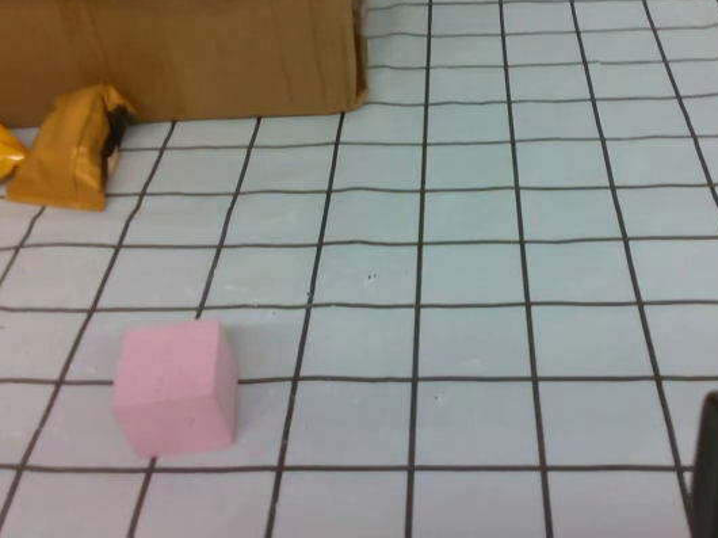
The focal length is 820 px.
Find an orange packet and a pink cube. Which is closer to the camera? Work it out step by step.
Orange packet: at (75, 144), depth ≈ 41.8 cm
Pink cube: at (176, 385), depth ≈ 31.2 cm
Comparison: 31.2 < 41.8
Closer to the camera: pink cube
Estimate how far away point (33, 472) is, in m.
0.327
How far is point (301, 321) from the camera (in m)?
0.383
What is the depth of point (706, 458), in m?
0.114
